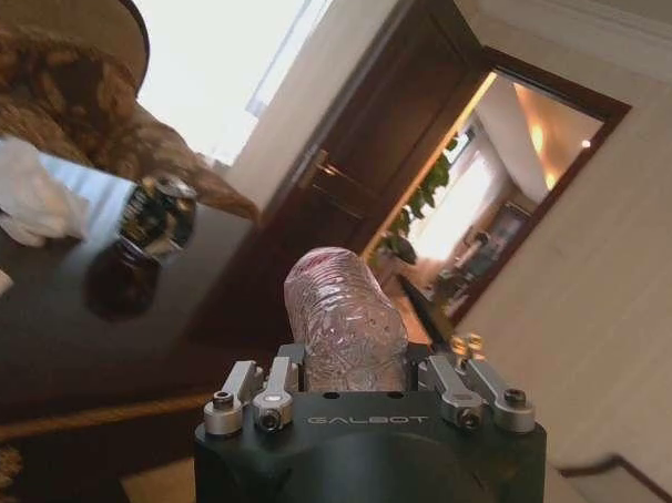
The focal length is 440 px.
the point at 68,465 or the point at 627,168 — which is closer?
the point at 68,465

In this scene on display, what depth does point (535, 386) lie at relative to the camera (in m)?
2.211

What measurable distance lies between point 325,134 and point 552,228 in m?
1.278

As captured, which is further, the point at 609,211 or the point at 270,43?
the point at 270,43

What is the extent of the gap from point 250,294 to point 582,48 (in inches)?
98.29

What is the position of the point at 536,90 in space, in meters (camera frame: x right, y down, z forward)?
(1.146, -0.925, 2.513)

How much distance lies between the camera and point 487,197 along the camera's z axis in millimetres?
4798

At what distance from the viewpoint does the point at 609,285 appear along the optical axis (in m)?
2.100

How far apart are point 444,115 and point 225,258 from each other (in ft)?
7.411

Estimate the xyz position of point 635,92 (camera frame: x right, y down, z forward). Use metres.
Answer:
(1.487, -0.789, 2.175)

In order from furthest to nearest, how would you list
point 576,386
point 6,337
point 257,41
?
point 257,41 → point 576,386 → point 6,337

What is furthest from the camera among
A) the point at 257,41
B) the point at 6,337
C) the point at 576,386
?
the point at 257,41

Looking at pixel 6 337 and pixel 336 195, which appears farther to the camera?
pixel 336 195

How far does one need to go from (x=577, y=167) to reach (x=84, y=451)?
2495mm

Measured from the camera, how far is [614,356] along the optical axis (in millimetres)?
2043

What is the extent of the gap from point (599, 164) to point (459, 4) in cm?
118.7

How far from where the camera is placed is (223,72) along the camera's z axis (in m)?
2.772

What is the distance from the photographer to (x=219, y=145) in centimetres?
305.2

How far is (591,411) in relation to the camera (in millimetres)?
2057

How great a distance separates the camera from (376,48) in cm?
218.9

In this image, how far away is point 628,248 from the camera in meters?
2.086

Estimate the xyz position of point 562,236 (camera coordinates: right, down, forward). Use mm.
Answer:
(1159, -77, 2247)

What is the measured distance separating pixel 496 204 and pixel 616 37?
2650 millimetres
